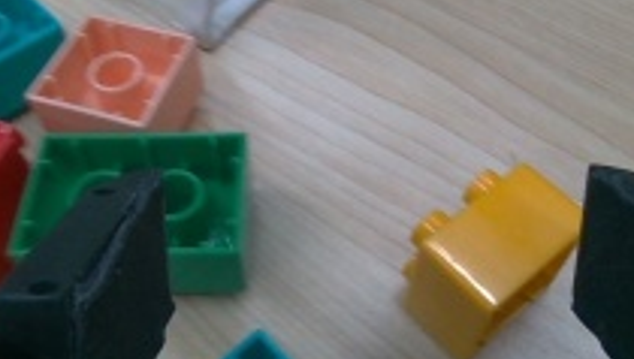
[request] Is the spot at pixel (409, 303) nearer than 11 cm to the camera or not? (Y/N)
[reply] N
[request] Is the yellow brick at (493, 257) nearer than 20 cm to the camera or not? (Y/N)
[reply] Y
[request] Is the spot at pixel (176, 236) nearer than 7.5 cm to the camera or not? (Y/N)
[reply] N
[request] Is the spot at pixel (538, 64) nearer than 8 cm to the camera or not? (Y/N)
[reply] N
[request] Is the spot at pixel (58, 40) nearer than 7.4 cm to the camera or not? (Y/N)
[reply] N
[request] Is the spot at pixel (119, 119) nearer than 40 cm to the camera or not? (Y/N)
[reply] Y
